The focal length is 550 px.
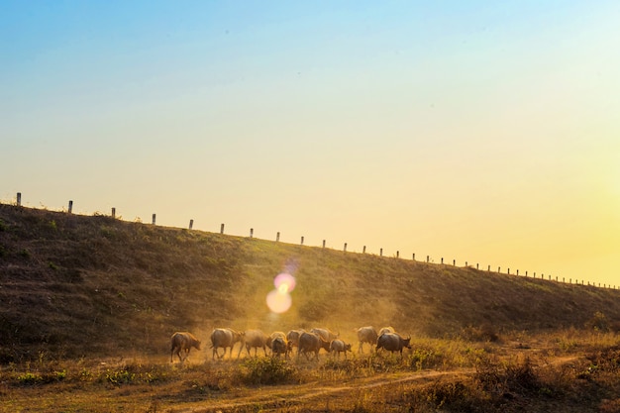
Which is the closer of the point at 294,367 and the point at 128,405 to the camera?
the point at 128,405

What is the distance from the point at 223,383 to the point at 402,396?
6.36 metres

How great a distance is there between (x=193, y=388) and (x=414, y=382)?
8.38m

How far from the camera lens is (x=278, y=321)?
136 ft

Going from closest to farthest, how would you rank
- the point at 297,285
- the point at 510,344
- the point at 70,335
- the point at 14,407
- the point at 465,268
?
1. the point at 14,407
2. the point at 70,335
3. the point at 510,344
4. the point at 297,285
5. the point at 465,268

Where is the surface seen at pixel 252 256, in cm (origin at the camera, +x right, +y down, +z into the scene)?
(-563, 481, 5309)

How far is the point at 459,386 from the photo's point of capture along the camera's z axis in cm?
1898

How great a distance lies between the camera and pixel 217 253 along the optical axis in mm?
50156

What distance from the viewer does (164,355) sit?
1168 inches

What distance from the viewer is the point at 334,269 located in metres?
57.4

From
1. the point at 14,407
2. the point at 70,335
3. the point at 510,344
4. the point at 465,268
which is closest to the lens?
the point at 14,407

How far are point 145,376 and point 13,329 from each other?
1269cm

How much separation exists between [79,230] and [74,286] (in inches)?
365

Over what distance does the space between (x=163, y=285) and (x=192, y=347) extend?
10357 millimetres

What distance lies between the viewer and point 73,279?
36.5m

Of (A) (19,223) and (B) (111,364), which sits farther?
(A) (19,223)

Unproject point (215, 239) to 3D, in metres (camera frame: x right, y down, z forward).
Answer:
(-9.31, 3.22, 53.75)

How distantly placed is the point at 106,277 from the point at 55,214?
1042cm

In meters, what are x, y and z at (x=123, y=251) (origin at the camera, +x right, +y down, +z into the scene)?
(-14.68, 3.50, 42.94)

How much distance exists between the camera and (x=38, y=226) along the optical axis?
41.8m

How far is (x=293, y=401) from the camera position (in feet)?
56.2

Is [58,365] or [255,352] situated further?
[255,352]

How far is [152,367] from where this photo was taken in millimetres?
22406
